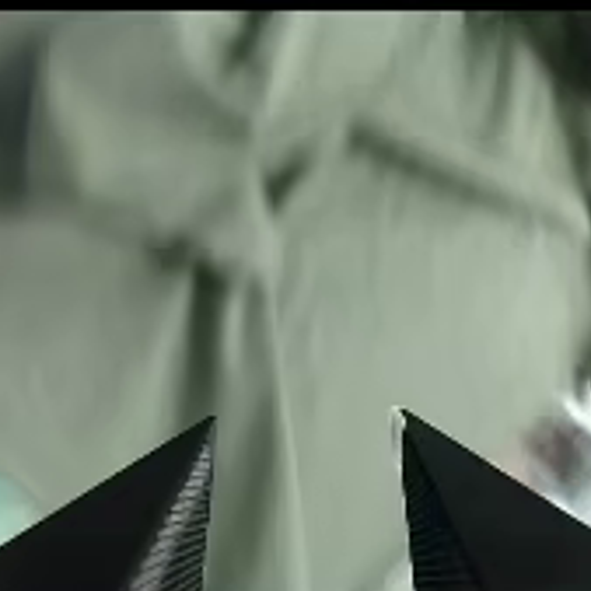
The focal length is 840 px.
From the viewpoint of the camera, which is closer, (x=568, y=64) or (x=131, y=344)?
(x=131, y=344)

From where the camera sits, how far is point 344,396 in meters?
0.366

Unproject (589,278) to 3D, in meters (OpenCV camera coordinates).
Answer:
(0.178, -0.011, 0.508)

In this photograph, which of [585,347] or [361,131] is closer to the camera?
[361,131]

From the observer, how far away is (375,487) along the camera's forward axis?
398 mm

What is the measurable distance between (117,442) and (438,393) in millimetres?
187

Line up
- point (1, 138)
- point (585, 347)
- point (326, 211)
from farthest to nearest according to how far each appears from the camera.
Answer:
point (585, 347), point (326, 211), point (1, 138)

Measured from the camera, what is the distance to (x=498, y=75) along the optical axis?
0.399 meters

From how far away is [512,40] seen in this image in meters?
0.402

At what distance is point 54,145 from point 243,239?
0.265ft

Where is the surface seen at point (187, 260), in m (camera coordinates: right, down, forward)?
(-0.037, -0.012, 0.291)

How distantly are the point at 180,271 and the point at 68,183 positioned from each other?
0.053 meters

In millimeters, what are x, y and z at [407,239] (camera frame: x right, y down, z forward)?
(50, -25, 374)

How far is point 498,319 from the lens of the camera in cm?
44.4

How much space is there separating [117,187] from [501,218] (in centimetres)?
22.7

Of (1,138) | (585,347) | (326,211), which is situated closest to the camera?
(1,138)

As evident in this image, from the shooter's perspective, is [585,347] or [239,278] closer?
[239,278]

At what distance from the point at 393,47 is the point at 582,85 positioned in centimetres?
16.3

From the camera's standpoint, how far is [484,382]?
0.447 metres

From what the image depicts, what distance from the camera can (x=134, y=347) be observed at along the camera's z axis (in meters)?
0.284

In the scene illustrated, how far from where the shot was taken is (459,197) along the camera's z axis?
0.396m

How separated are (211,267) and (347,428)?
0.374 feet

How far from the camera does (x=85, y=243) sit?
262mm
